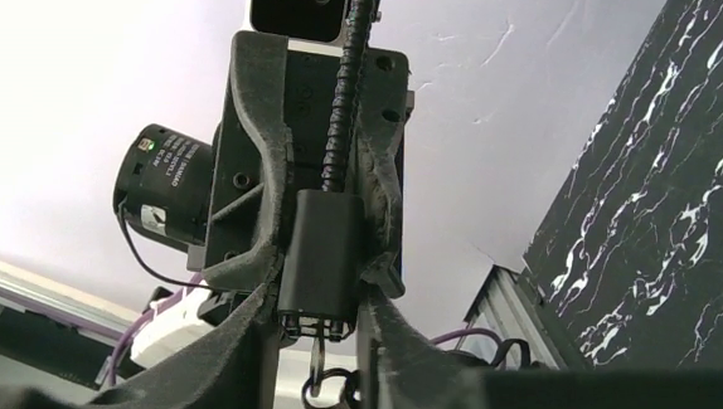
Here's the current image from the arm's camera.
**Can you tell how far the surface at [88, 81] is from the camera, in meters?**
0.703 metres

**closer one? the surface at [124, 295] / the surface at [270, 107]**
The surface at [270, 107]

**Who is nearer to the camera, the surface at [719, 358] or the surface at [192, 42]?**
The surface at [719, 358]

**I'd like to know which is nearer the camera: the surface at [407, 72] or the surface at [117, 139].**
The surface at [407, 72]

